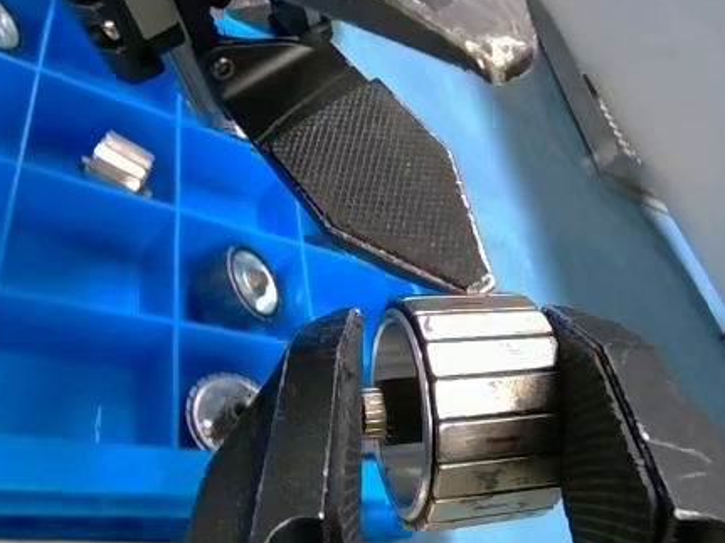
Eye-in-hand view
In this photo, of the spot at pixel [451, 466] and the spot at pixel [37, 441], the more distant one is the spot at pixel [37, 441].
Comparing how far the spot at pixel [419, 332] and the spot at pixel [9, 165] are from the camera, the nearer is the spot at pixel [419, 332].
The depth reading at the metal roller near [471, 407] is 0.083 m.
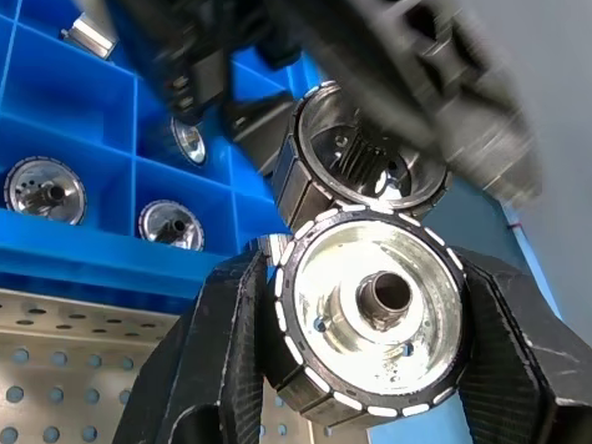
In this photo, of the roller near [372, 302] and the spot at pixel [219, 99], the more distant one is the spot at pixel [219, 99].
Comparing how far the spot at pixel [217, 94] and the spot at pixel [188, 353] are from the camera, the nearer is the spot at pixel [188, 353].
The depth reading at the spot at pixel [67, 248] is 0.162 m.
